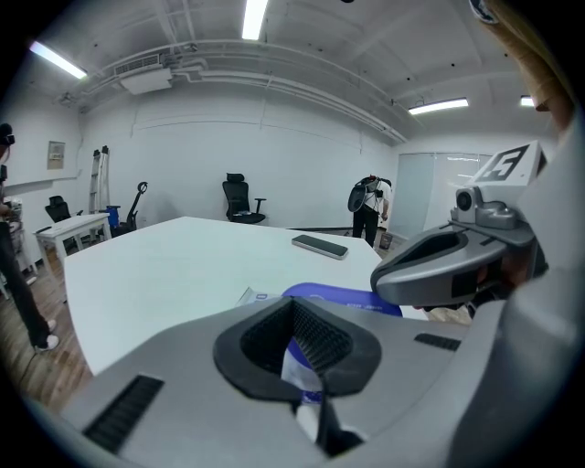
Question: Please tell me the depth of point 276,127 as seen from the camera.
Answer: Around 2.29m.

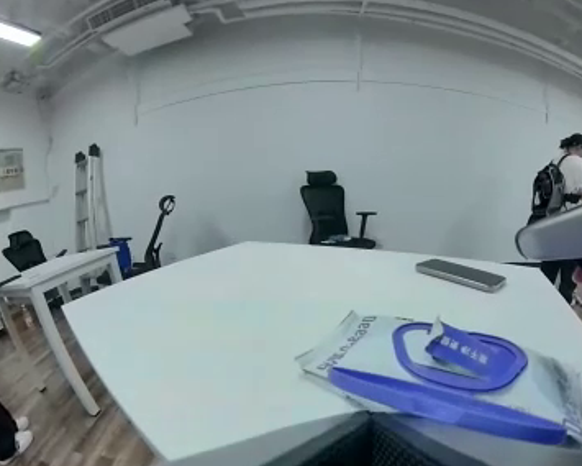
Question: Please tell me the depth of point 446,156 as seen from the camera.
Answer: Around 2.46m.

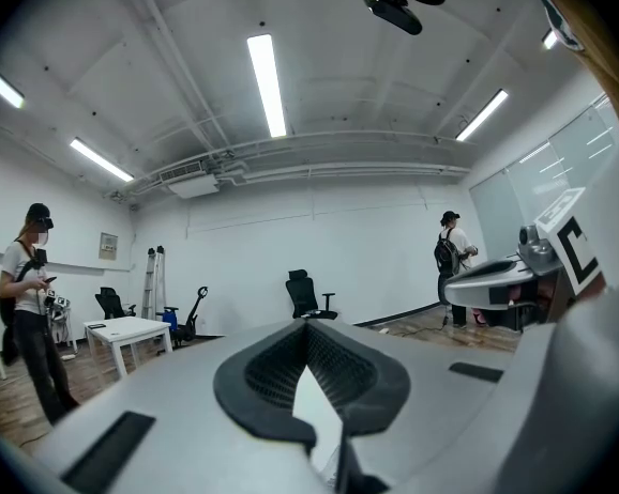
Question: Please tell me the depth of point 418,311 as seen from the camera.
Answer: Around 2.69m.

